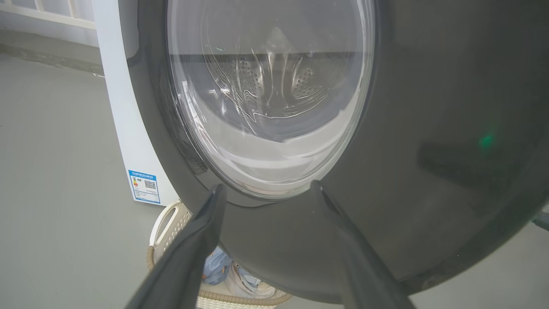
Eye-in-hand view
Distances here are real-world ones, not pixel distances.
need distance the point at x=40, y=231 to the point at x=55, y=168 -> 22.1 cm
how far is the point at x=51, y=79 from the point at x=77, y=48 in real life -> 18.9 cm
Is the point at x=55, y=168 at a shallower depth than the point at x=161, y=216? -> No
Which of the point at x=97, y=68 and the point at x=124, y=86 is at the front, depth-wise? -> The point at x=124, y=86
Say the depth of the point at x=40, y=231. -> 45.7 cm
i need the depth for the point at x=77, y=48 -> 94.4 cm
